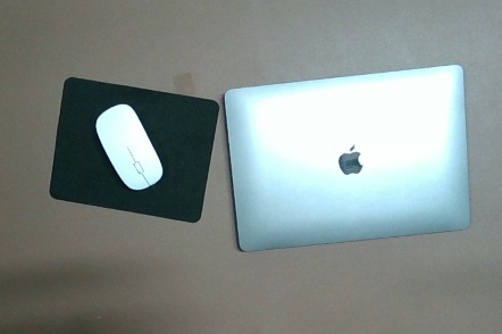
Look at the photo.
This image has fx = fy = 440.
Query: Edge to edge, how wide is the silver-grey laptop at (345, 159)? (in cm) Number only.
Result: 20.8
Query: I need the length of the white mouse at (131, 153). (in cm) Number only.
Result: 11.1
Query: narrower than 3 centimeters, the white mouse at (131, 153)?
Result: no
